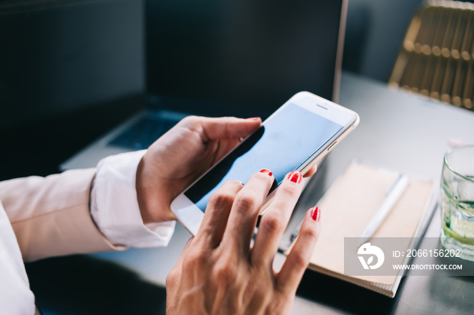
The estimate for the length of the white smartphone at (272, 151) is 17.0 centimetres.
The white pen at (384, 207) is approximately 1.0 centimetres in width.
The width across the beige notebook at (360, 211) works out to 12.1 centimetres.
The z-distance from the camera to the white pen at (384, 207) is 50.4 centimetres.
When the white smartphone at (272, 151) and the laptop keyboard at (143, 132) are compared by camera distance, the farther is the laptop keyboard.
